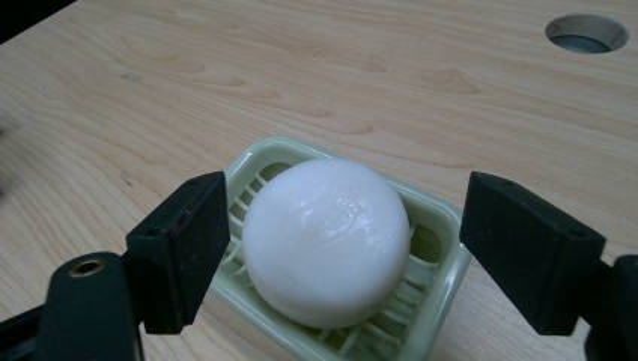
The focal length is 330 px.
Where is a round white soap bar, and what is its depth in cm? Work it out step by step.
Position in the image: (324, 230)
Endpoints: (325, 160), (325, 327)
Apparent size = 327 - 160 = 167 px
True size ≈ 6.4 cm
Distance = focal length × true size / apparent size = 330 × 6.4 / 167 = 12.6 cm
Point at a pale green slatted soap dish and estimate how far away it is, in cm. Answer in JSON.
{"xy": [394, 336], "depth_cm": 12.7}
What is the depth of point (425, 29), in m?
0.27
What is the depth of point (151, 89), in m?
0.28
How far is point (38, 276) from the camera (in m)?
0.19
